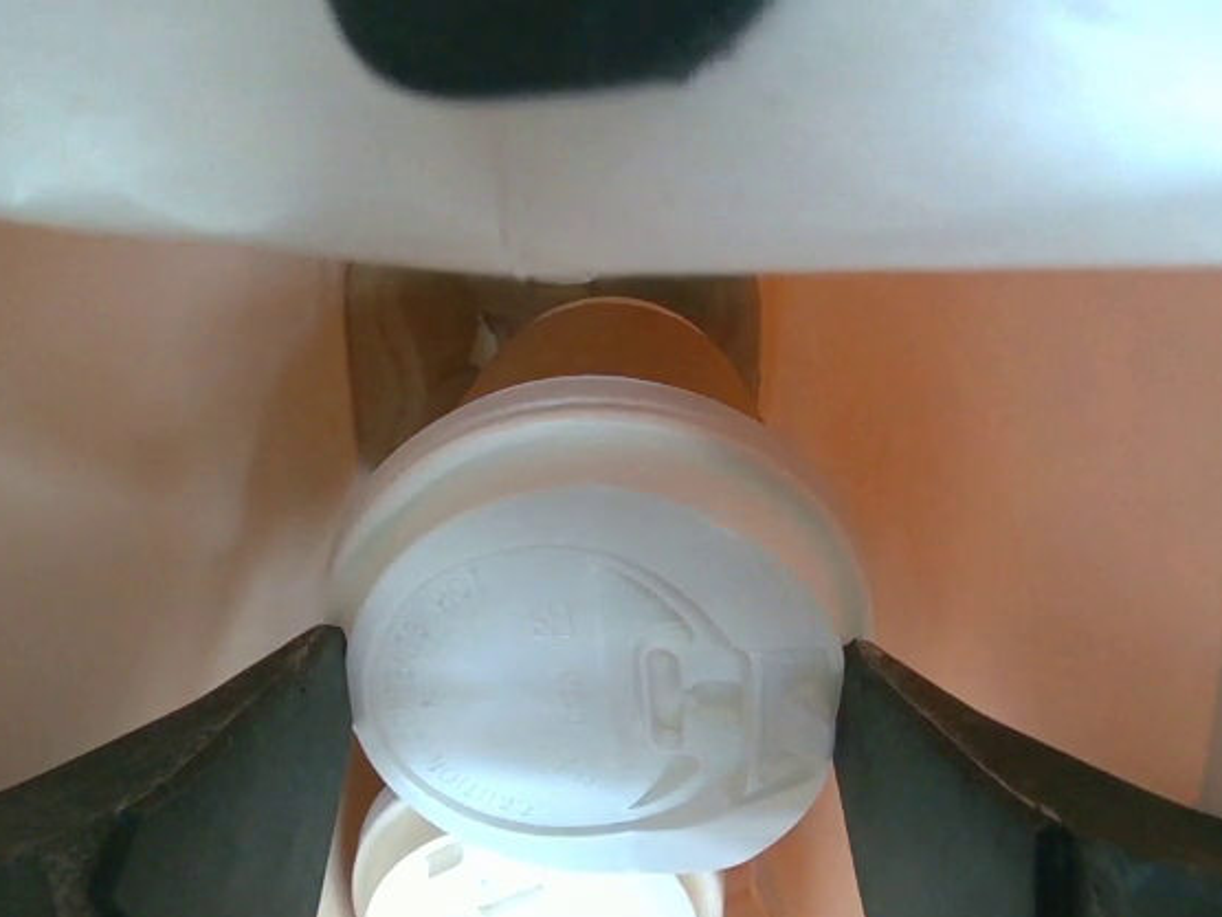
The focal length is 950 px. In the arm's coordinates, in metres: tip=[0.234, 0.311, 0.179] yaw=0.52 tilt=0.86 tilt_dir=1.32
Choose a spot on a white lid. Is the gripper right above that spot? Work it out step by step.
White lid: at (598, 577)
Going straight down, the gripper lands at: (591, 655)
Error right in the picture ~ -0.007 m
Error up in the picture ~ 0.018 m
Picture right, in the arm's axes = (cos(yaw), sin(yaw)) = (cos(0.52), sin(0.52)) = (0.868, 0.497)
Picture up, in the arm's axes = (-sin(yaw), cos(yaw)) = (-0.497, 0.868)
Move = error right * picture right + error up * picture up = -0.007 * (0.868, 0.497) + 0.018 * (-0.497, 0.868) = (-0.015, 0.012) m
New position = tip + move = (0.234, 0.311) + (-0.015, 0.012) = (0.219, 0.323) m
Length of the move = sqrt((-0.015)**2 + 0.012**2) = 0.019 m
Lined up (within 0.02 m)? 0.019 < 0.02, so yes
